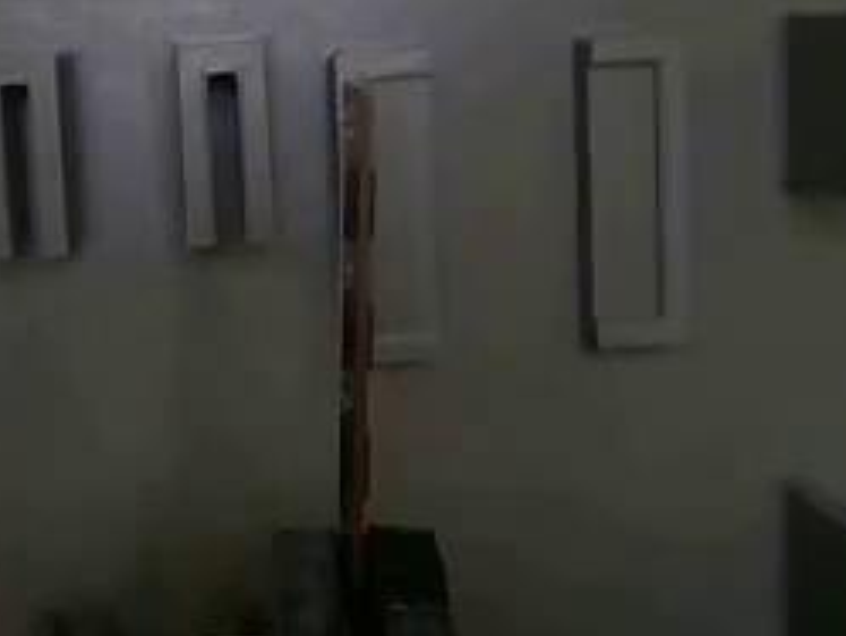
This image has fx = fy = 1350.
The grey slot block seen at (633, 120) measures 2 cm across.
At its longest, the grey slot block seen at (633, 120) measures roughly 6 cm.
